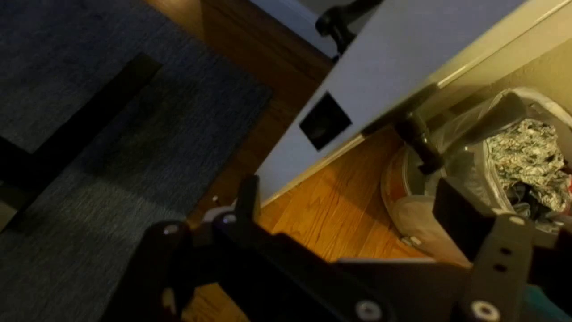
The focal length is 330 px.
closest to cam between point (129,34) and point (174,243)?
Point (174,243).
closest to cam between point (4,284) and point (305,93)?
Point (4,284).
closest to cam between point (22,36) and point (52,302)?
Point (52,302).
